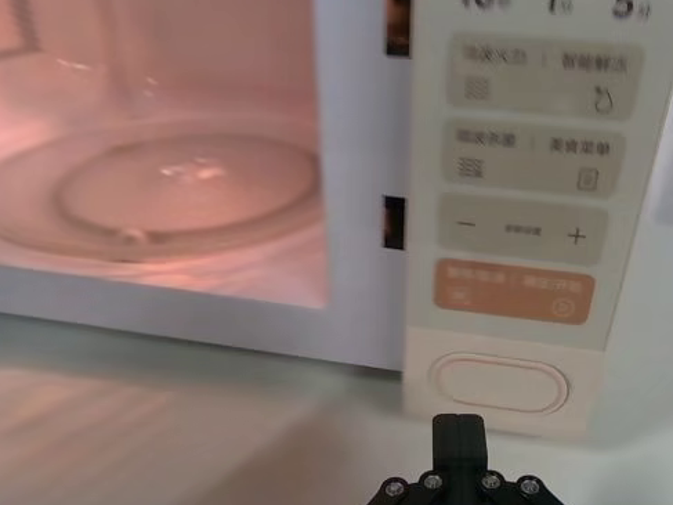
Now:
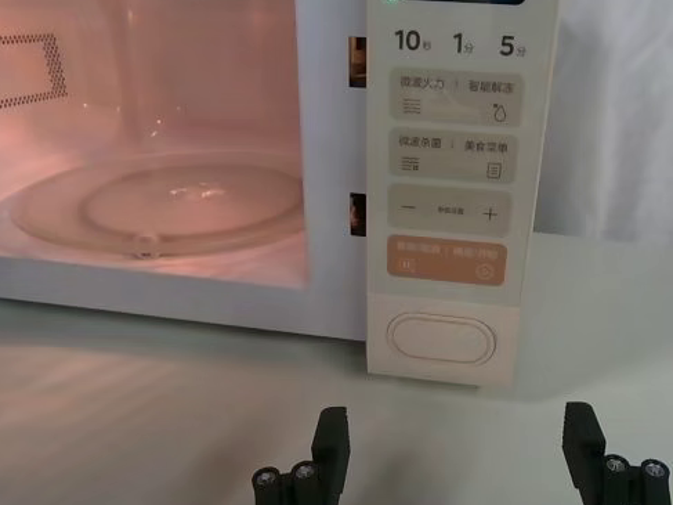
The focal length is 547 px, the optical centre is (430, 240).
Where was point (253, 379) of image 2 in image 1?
[262, 419]
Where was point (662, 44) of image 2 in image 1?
out of view
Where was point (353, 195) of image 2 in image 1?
[388, 199]
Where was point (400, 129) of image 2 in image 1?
[458, 120]
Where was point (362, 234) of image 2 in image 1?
[399, 248]
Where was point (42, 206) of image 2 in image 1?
[9, 191]
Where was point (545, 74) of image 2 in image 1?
out of view
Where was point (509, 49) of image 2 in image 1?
[626, 7]
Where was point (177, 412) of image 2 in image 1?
[169, 468]
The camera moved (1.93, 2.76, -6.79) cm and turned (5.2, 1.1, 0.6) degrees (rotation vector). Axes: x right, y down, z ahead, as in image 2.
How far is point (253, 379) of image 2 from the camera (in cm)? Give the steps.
Match in image 1: (262, 419)
Lens distortion: small
Without the rotation = (262, 419) rotated by (-5.2, -1.1, -0.6) degrees = (247, 479)
Disparity in y = 479 - 379 = 100 px
Pixels from centre = 479 - 240 = 239 px
Depth = (focal length * move down - pixels from centre * move ahead) / disparity = (547 * 2.76 - 239 * (-6.79)) / 100 = (1509.72 - (-1622.81)) / 100 = 3132.53 / 100 = 31.3 cm
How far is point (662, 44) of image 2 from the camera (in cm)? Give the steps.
Match in image 1: out of view, so can't triangulate
Depth ~ 53.7 cm
